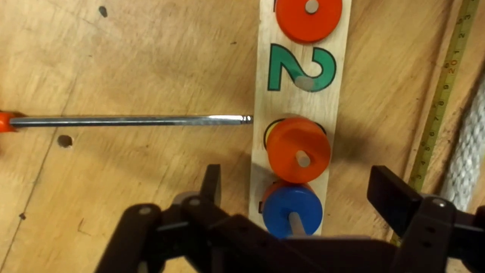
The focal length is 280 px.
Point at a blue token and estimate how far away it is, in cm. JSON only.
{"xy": [283, 207], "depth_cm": 17.5}
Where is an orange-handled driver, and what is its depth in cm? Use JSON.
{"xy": [133, 121], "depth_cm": 17.9}
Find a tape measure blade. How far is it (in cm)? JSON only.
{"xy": [436, 114], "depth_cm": 17.4}
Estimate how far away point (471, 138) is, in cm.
18.4
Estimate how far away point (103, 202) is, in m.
0.202
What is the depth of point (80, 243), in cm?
21.1
